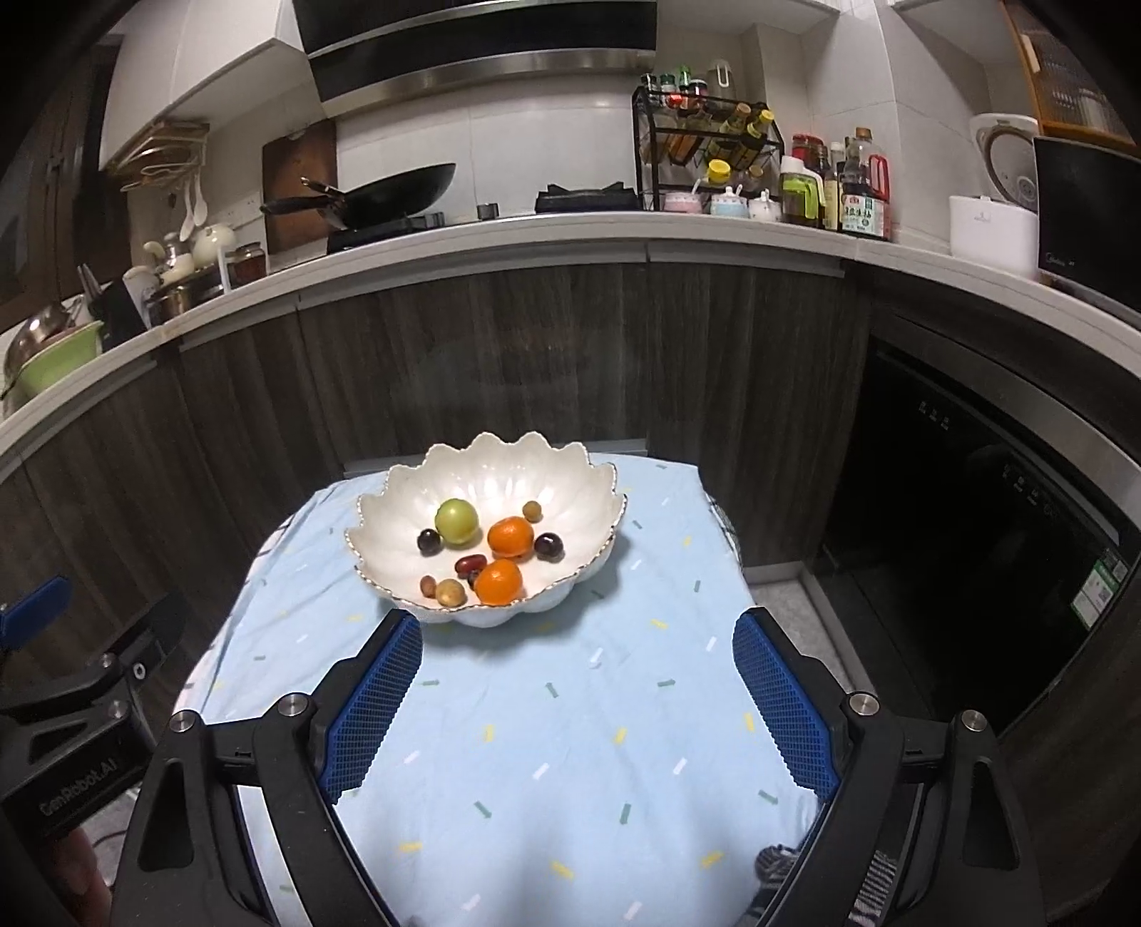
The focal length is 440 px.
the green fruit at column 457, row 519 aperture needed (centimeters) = 5.0
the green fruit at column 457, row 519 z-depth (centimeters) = 45.2
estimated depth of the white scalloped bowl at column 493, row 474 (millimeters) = 541
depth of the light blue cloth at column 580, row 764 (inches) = 10.5
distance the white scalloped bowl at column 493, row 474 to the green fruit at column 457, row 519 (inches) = 4.1
